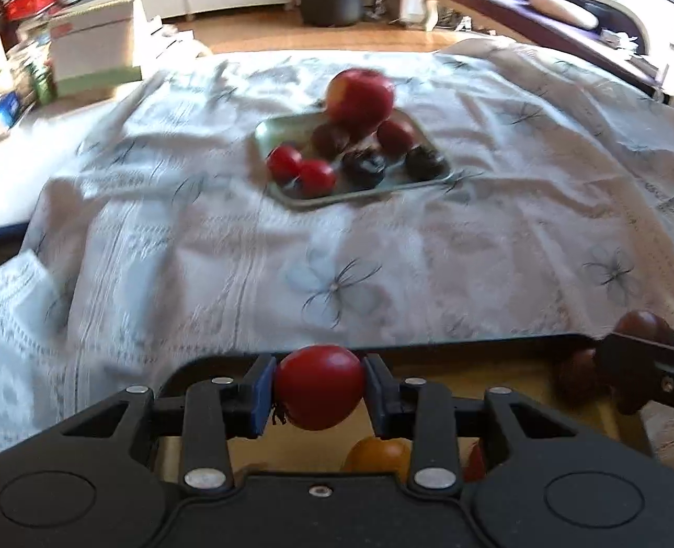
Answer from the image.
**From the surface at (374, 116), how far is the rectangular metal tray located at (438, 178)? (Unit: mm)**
92 millimetres

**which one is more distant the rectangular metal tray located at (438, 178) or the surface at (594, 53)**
the surface at (594, 53)

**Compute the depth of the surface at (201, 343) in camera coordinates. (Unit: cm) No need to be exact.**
24 centimetres

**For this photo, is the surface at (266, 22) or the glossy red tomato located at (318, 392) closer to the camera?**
the glossy red tomato located at (318, 392)

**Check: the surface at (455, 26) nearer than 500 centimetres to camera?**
yes

